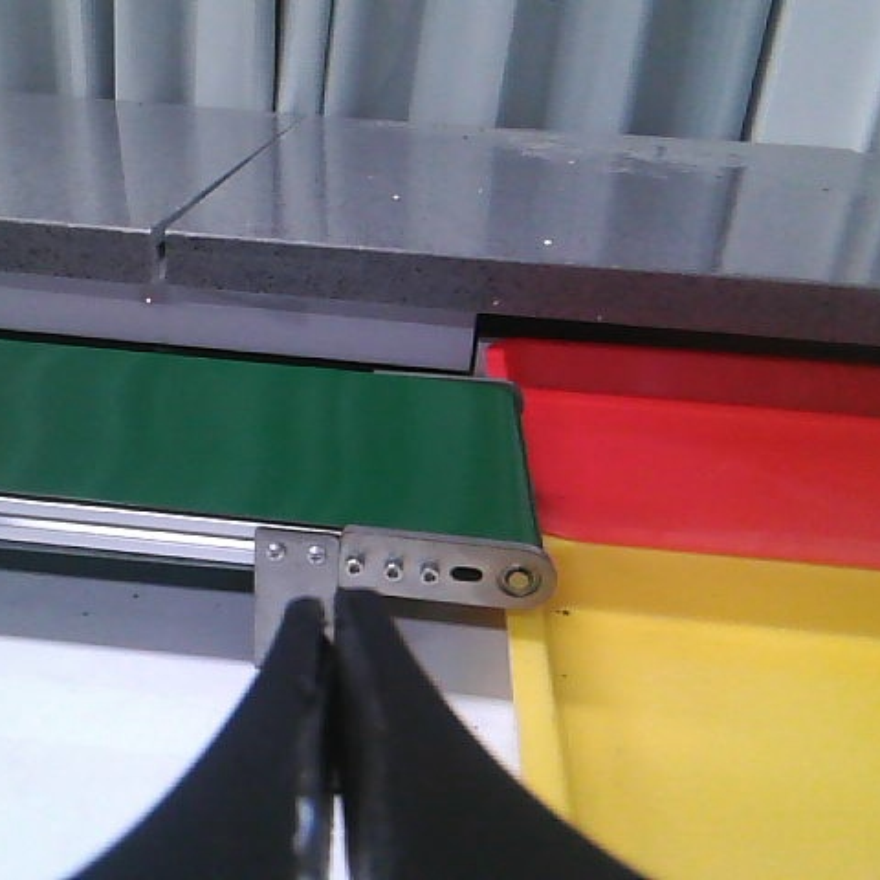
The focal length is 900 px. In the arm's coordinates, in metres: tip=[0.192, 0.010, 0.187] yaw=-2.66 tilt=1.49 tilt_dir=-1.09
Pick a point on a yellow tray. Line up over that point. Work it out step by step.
Yellow tray: pixel (734, 717)
Spot straight below the gripper: below the image
Gap right in the image ≈ 0.155 m
Gap up in the image ≈ 0.181 m
Image right, in the arm's axes = (cos(yaw), sin(yaw)) = (cos(-2.66), sin(-2.66)) = (-0.886, -0.463)
Image up, in the arm's axes = (-sin(yaw), cos(yaw)) = (0.463, -0.886)
Move = gap right · image right + gap up · image up = 0.155 · (-0.886, -0.463) + 0.181 · (0.463, -0.886) = (-0.054, -0.232) m
New position = tip + move = (0.192, 0.010) + (-0.054, -0.232) = (0.138, -0.222) m
Distance to move = √((-0.054)² + (-0.232)²) = 0.238 m
Already lined up (within 0.02 m)? 0.238 ≥ 0.02, so no
